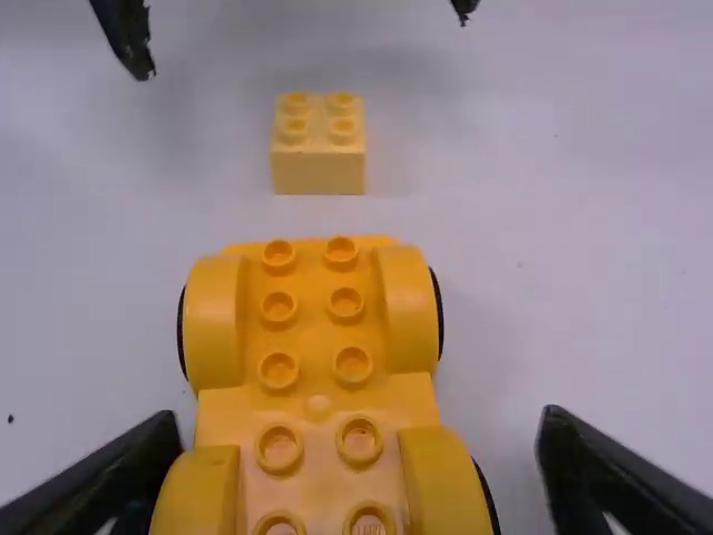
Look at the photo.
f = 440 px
Question: I need to center on the yellow studded block at 318,151. Shift left or right?
Answer: Left

Question: Tell me how much farther the gripper must advance to line up with the yellow studded block at 318,151.
Answer: 8cm

